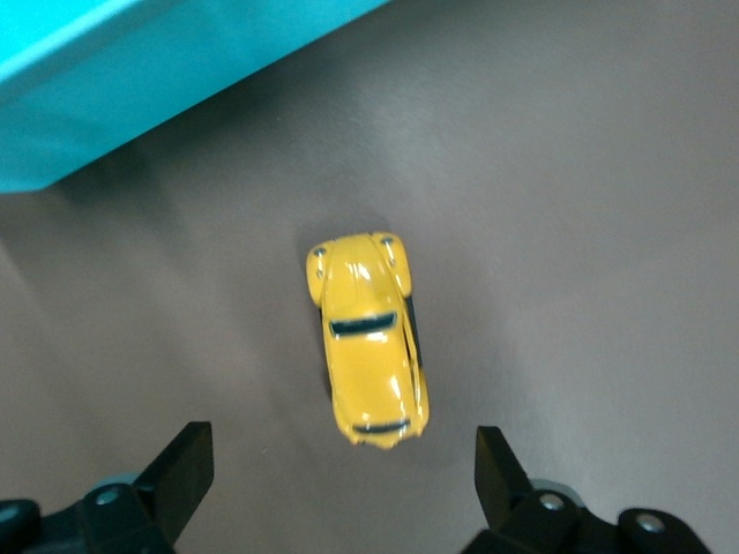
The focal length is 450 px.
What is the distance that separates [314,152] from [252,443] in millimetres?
156

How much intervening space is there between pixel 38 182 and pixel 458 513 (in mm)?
269

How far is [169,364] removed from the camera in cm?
23.4

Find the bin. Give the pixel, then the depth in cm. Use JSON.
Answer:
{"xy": [139, 81], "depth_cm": 15.4}

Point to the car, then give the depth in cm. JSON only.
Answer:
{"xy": [367, 346], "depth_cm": 19.8}

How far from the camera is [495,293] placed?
0.731 feet

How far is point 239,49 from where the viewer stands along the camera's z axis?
0.170 metres

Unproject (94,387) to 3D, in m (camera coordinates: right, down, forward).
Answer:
(-0.149, 0.056, 0.237)

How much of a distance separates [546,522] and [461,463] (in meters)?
0.148

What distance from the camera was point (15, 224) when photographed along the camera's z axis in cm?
22.3

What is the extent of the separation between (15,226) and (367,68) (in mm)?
192

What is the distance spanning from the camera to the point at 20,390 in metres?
0.239

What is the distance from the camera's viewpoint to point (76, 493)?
0.818 feet

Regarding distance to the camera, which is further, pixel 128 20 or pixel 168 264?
pixel 168 264

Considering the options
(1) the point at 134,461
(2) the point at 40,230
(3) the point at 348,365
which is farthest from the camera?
(1) the point at 134,461

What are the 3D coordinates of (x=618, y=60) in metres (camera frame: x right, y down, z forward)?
(0.112, -0.101, 0.202)

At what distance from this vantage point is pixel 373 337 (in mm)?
198

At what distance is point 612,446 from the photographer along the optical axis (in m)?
0.234

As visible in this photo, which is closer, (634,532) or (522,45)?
(634,532)
